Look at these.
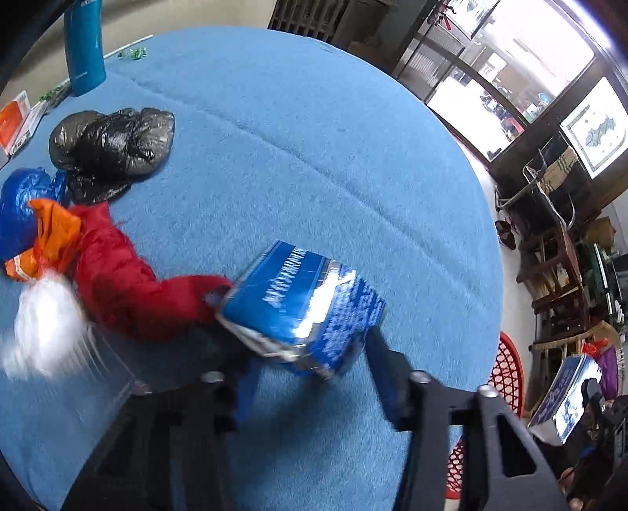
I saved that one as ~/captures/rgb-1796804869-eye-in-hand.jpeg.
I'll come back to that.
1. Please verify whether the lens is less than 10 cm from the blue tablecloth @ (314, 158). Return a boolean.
False
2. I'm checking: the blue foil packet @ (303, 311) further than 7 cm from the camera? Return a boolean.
True
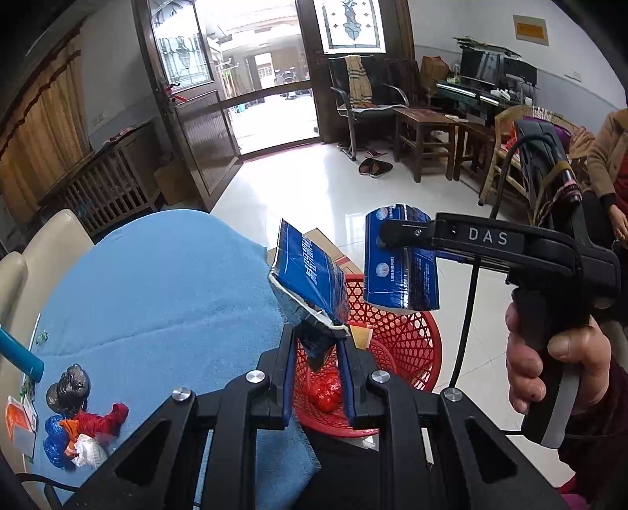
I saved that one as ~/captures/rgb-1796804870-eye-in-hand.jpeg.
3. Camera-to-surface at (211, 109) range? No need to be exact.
161 cm.
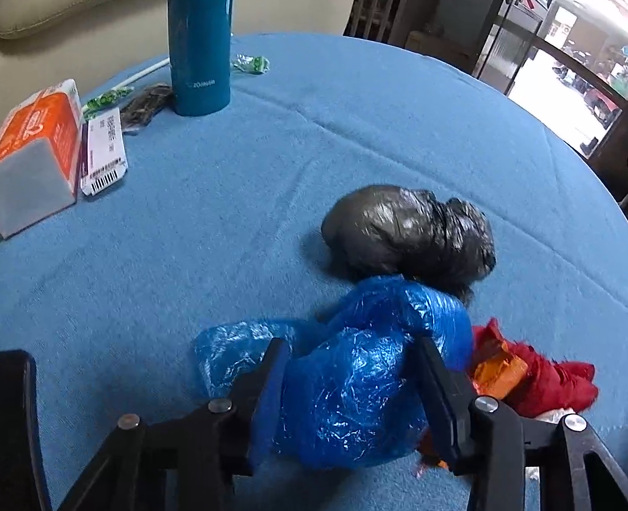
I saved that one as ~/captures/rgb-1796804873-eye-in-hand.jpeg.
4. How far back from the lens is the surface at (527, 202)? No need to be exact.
27 cm.
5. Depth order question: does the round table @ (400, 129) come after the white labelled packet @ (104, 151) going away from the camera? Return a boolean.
True
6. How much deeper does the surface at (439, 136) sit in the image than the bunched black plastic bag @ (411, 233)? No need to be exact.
16 cm.
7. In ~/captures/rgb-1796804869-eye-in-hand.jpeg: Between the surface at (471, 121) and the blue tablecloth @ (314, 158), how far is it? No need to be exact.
273 cm.
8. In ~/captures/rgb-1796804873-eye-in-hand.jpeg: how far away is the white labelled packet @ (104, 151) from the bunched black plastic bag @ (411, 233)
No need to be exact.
26 cm.
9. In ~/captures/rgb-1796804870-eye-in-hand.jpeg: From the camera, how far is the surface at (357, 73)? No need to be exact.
165 cm.
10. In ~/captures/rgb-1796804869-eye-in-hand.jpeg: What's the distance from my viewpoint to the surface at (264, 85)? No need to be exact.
21 cm.
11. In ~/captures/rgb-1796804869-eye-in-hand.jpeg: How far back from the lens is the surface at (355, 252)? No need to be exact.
16 cm.
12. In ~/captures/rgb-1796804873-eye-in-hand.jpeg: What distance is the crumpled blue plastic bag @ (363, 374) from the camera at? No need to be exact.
10 cm.
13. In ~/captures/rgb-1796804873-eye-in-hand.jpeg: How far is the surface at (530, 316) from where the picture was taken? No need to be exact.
19 cm.
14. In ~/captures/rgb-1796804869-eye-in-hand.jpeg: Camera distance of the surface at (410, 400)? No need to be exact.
7 cm.
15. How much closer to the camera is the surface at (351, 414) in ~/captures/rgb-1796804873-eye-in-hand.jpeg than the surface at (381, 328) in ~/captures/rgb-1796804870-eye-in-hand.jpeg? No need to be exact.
30 cm.
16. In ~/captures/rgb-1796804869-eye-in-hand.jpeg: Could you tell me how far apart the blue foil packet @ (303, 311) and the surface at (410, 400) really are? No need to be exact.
6 cm.
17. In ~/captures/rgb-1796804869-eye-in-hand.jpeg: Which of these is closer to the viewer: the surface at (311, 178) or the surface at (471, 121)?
The surface at (311, 178).
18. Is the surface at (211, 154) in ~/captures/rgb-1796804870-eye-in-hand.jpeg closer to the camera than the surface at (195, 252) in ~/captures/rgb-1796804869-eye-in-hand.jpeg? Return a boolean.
False
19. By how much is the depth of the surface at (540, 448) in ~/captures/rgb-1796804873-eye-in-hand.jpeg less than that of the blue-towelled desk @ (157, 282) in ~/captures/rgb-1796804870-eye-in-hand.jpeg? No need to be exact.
32 cm.
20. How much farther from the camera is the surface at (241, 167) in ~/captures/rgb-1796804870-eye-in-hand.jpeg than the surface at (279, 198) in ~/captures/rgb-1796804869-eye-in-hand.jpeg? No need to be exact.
209 cm.
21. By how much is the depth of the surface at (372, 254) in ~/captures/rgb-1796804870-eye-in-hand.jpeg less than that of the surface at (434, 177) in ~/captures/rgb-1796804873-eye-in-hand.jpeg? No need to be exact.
8 cm.
